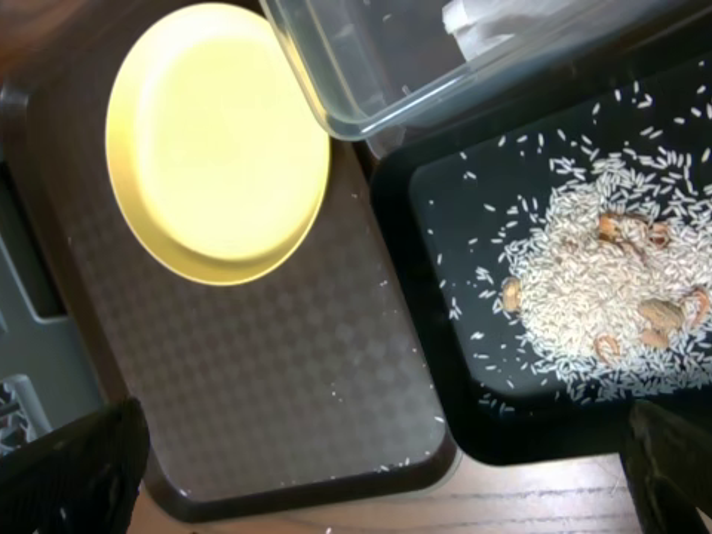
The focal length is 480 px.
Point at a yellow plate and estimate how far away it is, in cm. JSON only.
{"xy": [215, 138], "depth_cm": 34.1}
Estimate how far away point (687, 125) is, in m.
0.240
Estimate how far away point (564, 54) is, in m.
0.238
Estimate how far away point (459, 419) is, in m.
0.306
